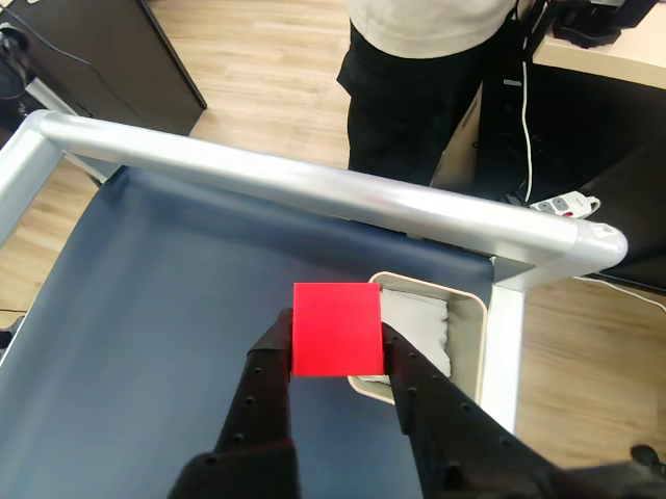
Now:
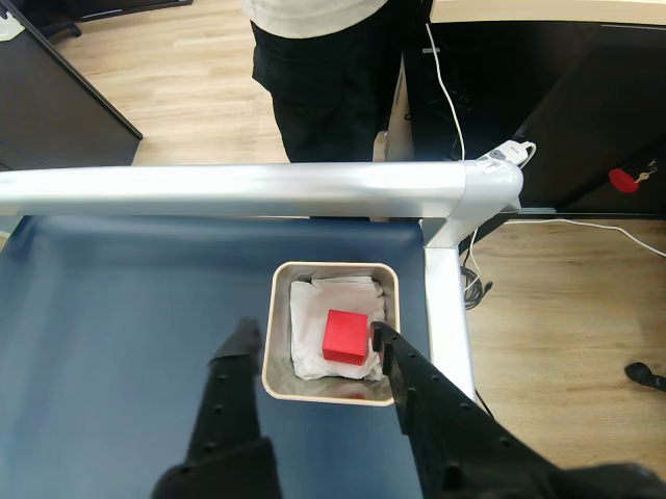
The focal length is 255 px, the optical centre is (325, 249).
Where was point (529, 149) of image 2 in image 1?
[593, 204]
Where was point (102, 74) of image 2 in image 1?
[181, 39]
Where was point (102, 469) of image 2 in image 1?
[153, 412]
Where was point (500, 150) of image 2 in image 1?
[564, 199]
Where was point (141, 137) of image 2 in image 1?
[205, 107]
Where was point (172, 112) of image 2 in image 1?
[238, 89]
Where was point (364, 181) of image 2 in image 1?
[475, 215]
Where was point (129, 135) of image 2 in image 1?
[196, 103]
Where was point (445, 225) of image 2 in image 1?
[529, 271]
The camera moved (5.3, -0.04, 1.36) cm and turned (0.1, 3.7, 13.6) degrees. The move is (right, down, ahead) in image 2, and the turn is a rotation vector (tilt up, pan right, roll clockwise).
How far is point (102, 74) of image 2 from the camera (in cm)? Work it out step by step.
Match in image 1: (181, 39)
Lens distortion: small
Without the rotation = (181, 39) rotated by (-0.1, -3.7, -13.6) degrees = (110, 74)
Parallax in x = 110 − 102 = 8 px, too small to triangulate
Depth by eye ≈ 155.2 cm
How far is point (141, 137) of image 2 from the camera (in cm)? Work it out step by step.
Match in image 1: (205, 107)
Lens distortion: small
Without the rotation = (205, 107) rotated by (-0.1, -3.7, -13.6) degrees = (153, 138)
Parallax in x = 153 − 141 = 12 px
Pixels from centre = 153 − 325 = -172 px
Depth = (focal length × move right − pixels from centre × move ahead) / parallax = (255 × 5.3 − (-172) × 1.36) / 12 = (1351.5 − (-233.92)) / 12 = 1585.42 / 12 = 132.1 cm
